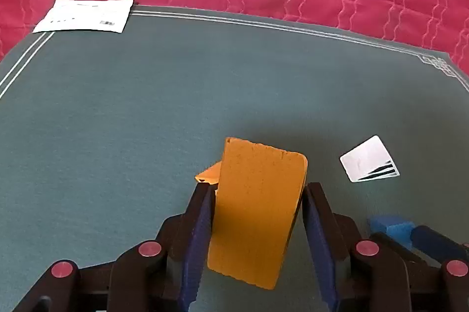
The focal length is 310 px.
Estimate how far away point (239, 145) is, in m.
0.107
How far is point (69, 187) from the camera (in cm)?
19.7
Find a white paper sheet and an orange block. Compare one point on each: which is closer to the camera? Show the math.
White paper sheet: at (68, 14), depth ≈ 38.7 cm
Orange block: at (260, 182), depth ≈ 10.4 cm
Comparison: 10.4 < 38.7
Answer: orange block
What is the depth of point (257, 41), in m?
0.430
